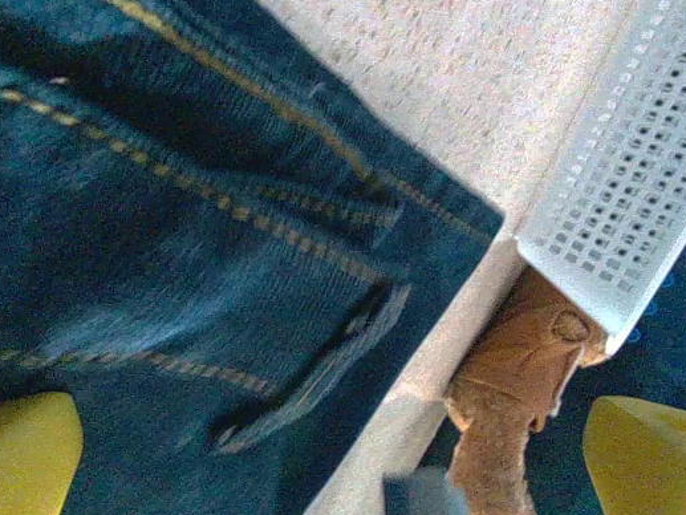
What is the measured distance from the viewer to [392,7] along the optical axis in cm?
14.2

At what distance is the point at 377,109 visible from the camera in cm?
16.3

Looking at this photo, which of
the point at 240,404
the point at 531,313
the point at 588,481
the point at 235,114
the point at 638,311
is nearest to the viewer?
the point at 235,114

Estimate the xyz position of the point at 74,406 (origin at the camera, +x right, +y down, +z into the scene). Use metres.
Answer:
(-0.054, 0.030, 0.103)

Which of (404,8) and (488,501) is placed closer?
(404,8)

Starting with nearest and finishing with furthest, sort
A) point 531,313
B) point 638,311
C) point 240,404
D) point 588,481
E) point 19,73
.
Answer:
point 19,73 < point 240,404 < point 638,311 < point 531,313 < point 588,481

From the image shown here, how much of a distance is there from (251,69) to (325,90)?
2.7 centimetres

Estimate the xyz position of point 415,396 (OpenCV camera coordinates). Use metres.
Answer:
(0.061, 0.116, 0.441)

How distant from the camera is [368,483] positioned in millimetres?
453

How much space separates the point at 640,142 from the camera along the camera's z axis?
37.7 cm

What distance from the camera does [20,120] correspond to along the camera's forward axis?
0.223ft

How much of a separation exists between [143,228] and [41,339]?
0.024m

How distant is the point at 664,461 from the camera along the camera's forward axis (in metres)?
0.075

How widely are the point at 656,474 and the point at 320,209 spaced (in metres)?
0.083

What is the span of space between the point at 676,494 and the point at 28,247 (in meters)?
0.099

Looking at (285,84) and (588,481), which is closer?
(285,84)

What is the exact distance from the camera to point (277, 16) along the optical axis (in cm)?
10.9

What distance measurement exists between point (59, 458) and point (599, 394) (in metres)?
0.653

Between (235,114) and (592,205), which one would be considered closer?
(235,114)

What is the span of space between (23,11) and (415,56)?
12.5cm

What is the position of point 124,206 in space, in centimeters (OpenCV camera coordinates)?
(-3.7, -0.9, 8.5)

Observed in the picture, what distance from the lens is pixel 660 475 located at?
76 millimetres

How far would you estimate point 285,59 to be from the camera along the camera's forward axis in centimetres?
10.9
